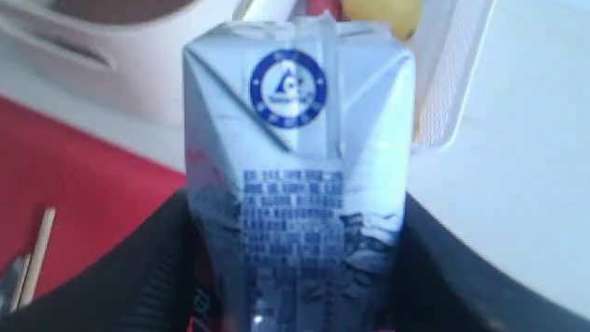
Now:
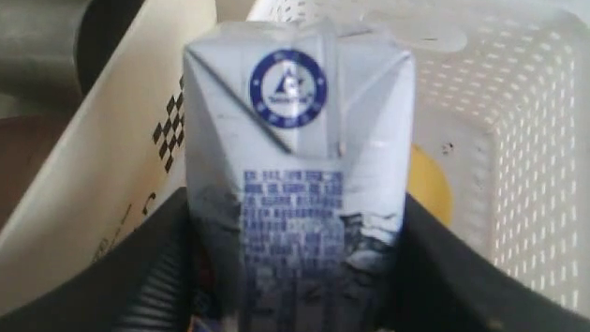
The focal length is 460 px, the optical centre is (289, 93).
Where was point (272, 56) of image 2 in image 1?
moved
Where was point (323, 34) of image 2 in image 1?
moved
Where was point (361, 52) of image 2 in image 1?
moved
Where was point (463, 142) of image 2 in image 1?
out of view
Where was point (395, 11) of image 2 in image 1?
out of view
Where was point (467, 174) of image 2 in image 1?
[437, 10]
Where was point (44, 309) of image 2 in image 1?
on the gripper
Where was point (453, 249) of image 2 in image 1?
on the gripper
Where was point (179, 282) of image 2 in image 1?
on the gripper
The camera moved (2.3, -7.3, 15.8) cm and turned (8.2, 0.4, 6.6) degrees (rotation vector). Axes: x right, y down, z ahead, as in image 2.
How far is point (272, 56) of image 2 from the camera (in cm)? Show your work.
In image 1: it moved, so can't triangulate
Estimated depth ≈ 8.2 cm
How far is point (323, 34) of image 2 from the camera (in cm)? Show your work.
In image 1: it moved, so can't triangulate
Estimated depth ≈ 8.6 cm
